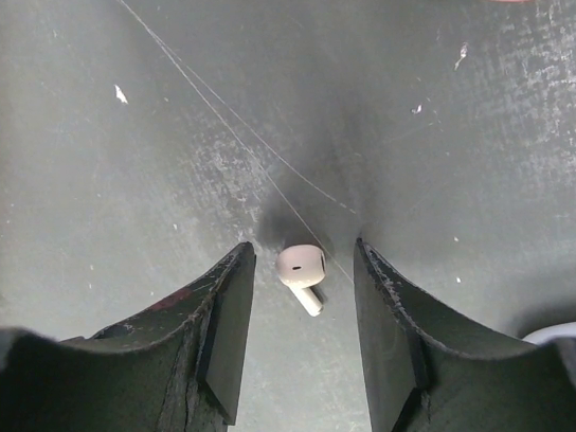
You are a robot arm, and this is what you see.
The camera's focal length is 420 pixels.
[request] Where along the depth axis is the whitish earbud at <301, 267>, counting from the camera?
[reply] about 5.7 in
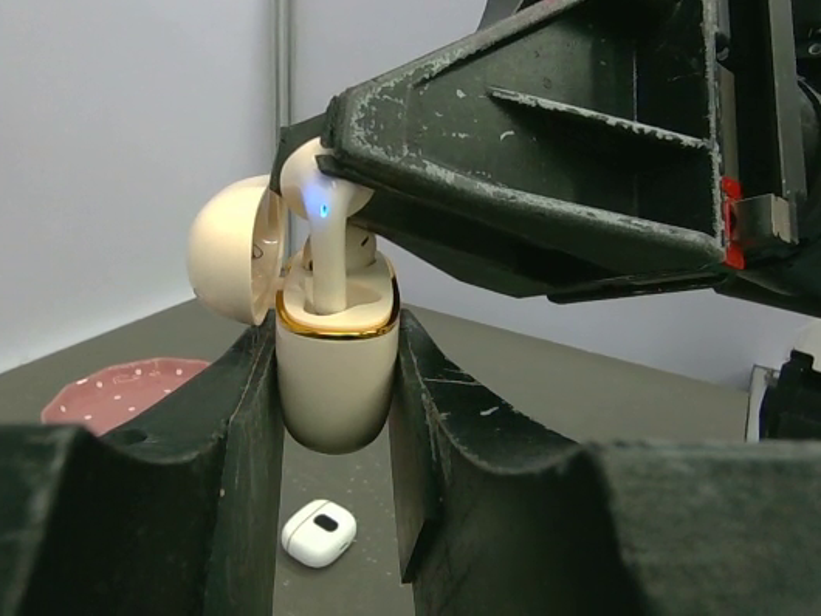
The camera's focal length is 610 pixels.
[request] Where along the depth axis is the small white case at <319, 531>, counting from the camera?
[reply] about 17.0 in
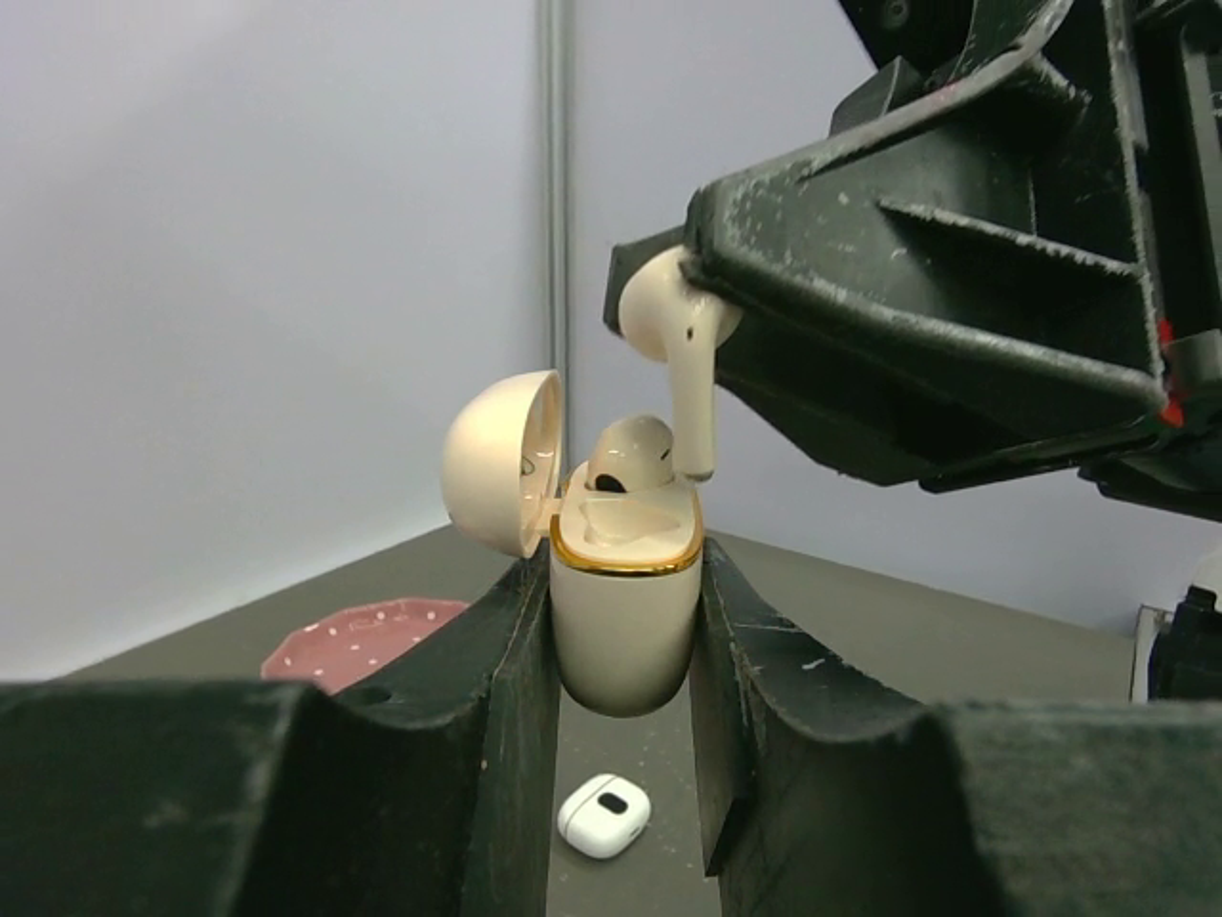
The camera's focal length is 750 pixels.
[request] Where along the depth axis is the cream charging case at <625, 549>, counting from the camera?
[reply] about 4.0 in
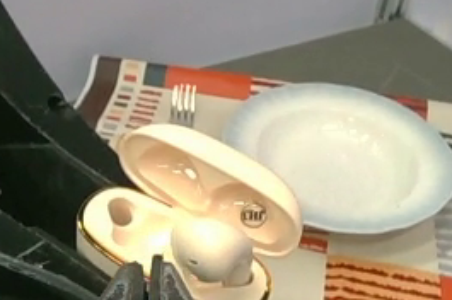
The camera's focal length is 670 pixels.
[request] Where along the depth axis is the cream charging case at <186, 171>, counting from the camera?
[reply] about 6.9 in
